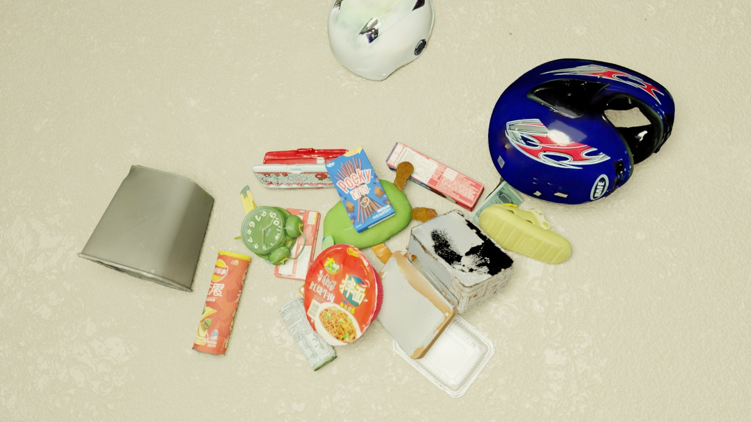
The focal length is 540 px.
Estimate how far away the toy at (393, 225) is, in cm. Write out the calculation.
Opposite edges: (323, 227), (413, 170)
Actual size across the line of sight ≈ 22.2 cm
Size in pixels = √((413 - 323)² + (227 - 170)²) = 107 px
Depth = focal length · actual size / size in pixels = 540 · 22.2 / 107 = 112.0 cm
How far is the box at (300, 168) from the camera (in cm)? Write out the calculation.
Opposite edges: (252, 170), (347, 150)
Actual size across the line of sight ≈ 21.0 cm
Size in pixels = √((347 - 252)² + (170 - 150)²) = 97 px
Depth = focal length · actual size / size in pixels = 540 · 21.0 / 97 = 116.9 cm
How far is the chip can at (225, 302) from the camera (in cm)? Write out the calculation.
Opposite edges: (235, 253), (207, 353)
Actual size across the line of sight ≈ 22.1 cm
Size in pixels = √((235 - 207)² + (353 - 253)²) = 104 px
Depth = focal length · actual size / size in pixels = 540 · 22.1 / 104 = 114.8 cm
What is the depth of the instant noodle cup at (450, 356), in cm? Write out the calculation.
Opposite edges: (394, 340), (462, 395)
Actual size across the line of sight ≈ 17.2 cm
Size in pixels = √((462 - 394)² + (395 - 340)²) = 87 px
Depth = focal length · actual size / size in pixels = 540 · 17.2 / 87 = 106.8 cm
